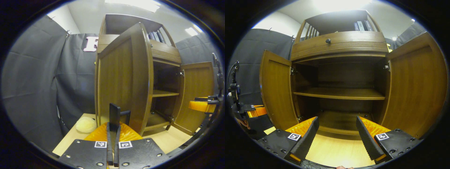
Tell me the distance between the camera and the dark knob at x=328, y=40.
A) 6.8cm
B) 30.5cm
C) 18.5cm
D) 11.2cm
B
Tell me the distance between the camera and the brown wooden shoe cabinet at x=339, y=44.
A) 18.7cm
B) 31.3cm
B
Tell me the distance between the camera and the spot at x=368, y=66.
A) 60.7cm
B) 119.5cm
A
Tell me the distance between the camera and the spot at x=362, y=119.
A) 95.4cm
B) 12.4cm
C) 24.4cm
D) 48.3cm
B
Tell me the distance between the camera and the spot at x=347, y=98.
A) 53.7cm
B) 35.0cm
B
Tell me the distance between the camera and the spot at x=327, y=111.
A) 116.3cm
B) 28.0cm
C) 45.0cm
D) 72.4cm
D
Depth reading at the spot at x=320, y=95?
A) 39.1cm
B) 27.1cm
A
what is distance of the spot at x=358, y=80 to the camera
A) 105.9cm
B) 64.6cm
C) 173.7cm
B
